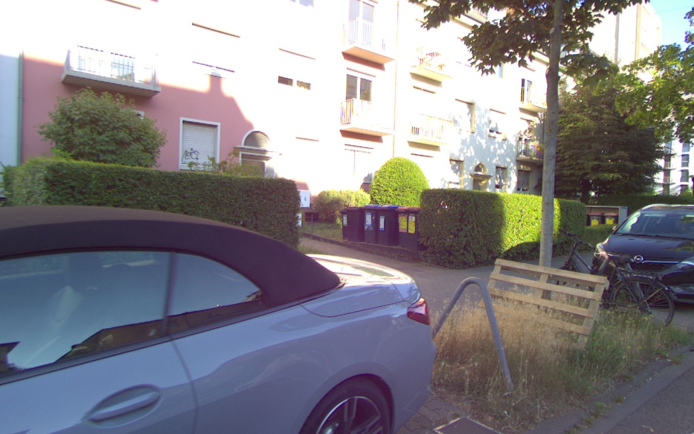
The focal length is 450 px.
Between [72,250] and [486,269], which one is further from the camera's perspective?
[486,269]

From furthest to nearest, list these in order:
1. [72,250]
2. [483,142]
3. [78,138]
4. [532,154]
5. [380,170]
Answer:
[532,154]
[483,142]
[380,170]
[78,138]
[72,250]

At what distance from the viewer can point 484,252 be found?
422 inches

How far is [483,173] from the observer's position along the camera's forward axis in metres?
23.9

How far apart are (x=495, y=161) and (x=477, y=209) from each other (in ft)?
51.0

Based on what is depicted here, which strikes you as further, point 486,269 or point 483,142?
point 483,142

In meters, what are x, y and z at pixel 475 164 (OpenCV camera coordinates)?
(6.73, -2.62, 23.54)

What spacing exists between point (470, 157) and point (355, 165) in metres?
7.66

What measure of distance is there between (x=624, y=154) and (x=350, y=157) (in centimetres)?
1564

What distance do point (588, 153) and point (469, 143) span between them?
6.89 m

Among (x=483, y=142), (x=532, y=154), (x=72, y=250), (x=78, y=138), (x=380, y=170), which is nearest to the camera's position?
(x=72, y=250)

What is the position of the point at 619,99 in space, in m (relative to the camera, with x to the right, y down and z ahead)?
(10.49, -4.34, 17.38)

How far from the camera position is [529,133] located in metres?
27.2

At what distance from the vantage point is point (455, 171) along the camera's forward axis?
74.8 ft

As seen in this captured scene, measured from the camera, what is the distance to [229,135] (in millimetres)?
14698

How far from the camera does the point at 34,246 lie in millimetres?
1408

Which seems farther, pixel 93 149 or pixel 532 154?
pixel 532 154

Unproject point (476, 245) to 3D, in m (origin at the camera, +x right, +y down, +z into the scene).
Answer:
(3.01, 0.63, 10.46)

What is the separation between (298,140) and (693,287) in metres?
12.6

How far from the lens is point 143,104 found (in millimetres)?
12977

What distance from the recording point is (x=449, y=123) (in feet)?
68.4

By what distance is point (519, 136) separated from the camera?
1033 inches

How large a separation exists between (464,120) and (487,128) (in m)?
1.83
